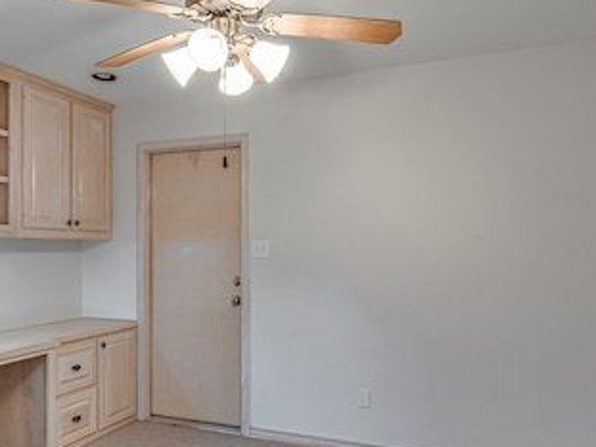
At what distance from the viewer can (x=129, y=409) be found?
3868mm

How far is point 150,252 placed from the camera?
409 centimetres

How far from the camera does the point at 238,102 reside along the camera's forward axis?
12.4 feet

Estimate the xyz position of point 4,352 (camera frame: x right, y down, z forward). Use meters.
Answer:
(-1.58, 0.69, 2.77)

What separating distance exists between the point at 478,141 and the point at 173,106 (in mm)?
2099

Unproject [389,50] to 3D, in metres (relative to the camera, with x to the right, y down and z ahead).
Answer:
(0.50, -0.97, 3.18)

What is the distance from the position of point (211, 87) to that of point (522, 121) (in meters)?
1.98

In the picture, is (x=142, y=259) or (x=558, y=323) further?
(x=142, y=259)

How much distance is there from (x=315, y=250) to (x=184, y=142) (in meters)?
1.25

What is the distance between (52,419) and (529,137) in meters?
3.20

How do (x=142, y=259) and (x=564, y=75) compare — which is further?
(x=142, y=259)

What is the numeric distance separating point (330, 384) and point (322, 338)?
0.30 m

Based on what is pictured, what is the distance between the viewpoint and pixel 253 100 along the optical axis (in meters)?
3.75

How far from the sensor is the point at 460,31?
9.63ft

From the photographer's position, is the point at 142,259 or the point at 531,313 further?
the point at 142,259

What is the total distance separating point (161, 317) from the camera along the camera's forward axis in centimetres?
404

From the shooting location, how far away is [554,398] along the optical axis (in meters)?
3.09

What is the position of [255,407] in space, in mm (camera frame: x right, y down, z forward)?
(-301, 1266, 3665)

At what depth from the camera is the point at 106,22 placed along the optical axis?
2624 mm

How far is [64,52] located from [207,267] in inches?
67.5

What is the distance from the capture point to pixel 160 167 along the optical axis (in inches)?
161
